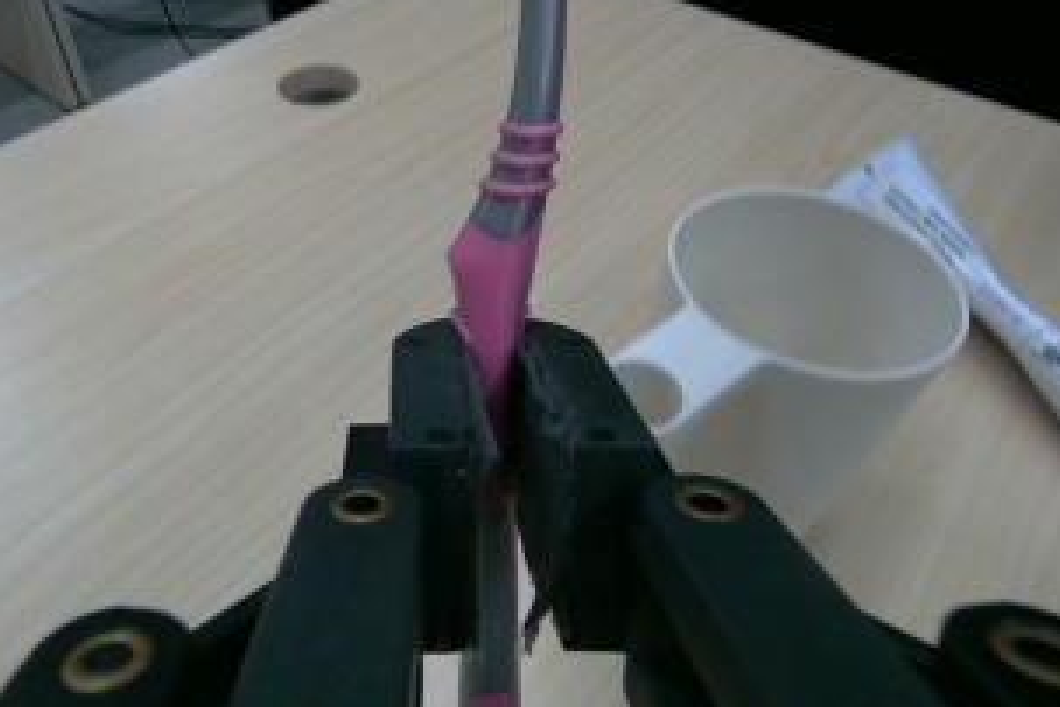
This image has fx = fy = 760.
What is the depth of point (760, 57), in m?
0.492
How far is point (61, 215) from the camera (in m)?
0.374
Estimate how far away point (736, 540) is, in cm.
6.5
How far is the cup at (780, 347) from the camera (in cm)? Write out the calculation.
Real size: about 6.1 cm
Endpoints: (672, 291), (899, 408)
Size in the image = sqrt((899 - 672)^2 + (408 - 291)^2) = 255 px
Depth = focal length * real size / size in the image = 760 * 6.1 / 255 = 18.2 cm
